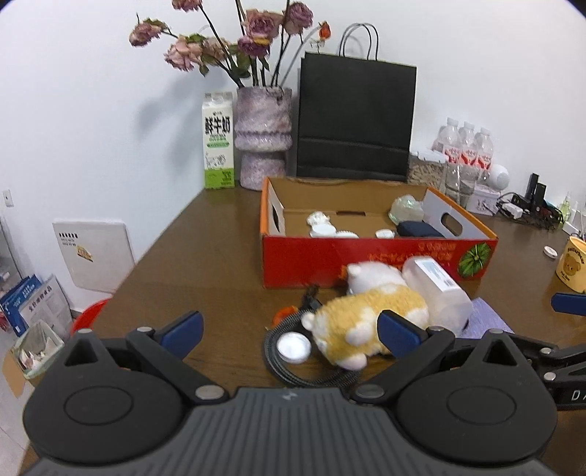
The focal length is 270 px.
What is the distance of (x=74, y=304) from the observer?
105.5 centimetres

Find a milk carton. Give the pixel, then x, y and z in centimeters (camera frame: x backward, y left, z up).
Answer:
(219, 141), at (-59.2, 16.7, 24.2)

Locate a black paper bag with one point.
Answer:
[355,117]

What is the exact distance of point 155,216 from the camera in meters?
0.80

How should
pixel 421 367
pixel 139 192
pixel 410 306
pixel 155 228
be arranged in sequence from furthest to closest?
pixel 155 228 > pixel 139 192 > pixel 410 306 > pixel 421 367

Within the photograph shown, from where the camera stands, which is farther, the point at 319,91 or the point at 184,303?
the point at 319,91

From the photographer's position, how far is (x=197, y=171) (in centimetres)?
72.9

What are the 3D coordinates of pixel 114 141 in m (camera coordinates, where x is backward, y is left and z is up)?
(-0.681, 0.549, 0.324)

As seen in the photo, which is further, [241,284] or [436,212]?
[436,212]

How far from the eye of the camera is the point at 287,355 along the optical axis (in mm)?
226

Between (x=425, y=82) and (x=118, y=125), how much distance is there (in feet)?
2.93

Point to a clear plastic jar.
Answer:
(440, 289)

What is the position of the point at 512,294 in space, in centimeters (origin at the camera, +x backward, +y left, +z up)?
(-30.9, -33.6, -7.5)

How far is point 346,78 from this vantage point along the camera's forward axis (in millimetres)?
502

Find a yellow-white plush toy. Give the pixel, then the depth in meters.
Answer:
[366,322], 0.196 meters

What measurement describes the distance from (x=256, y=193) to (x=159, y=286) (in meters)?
0.36

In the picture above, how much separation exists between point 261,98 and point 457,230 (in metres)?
0.46

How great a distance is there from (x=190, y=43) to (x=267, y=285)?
18.25 inches

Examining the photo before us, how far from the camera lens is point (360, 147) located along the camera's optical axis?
0.57m

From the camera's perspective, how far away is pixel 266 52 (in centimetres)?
43.0

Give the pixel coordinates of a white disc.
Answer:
(293, 348)

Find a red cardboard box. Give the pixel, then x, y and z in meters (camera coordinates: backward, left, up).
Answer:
(366, 256), at (-0.303, -0.086, -0.013)

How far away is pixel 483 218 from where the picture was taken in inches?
22.58
